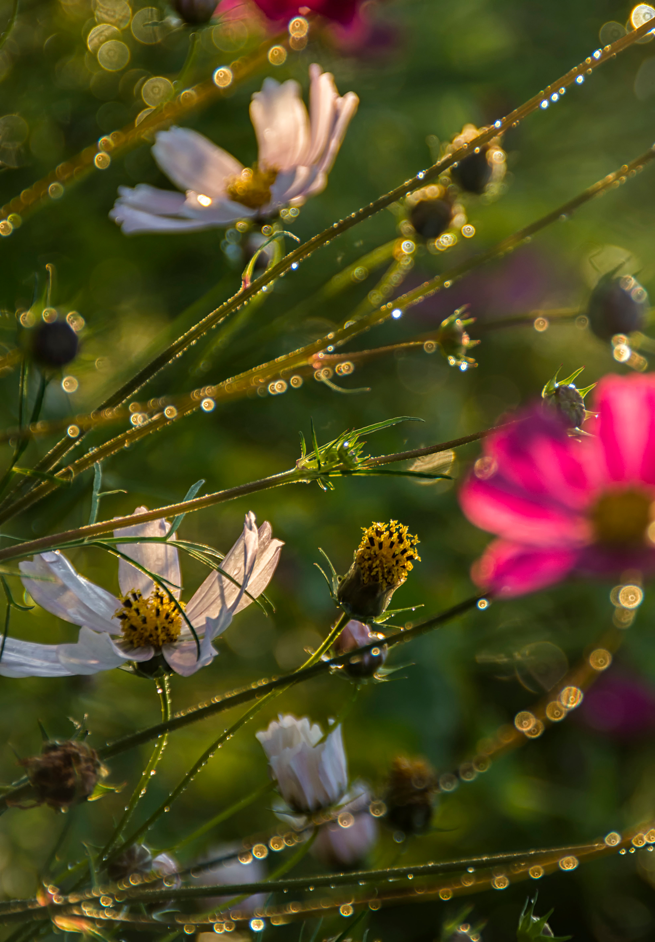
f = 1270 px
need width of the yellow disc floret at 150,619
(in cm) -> 1.4cm
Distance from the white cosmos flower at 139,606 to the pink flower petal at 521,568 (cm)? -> 8.3cm
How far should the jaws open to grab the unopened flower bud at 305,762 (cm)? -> 1.7cm
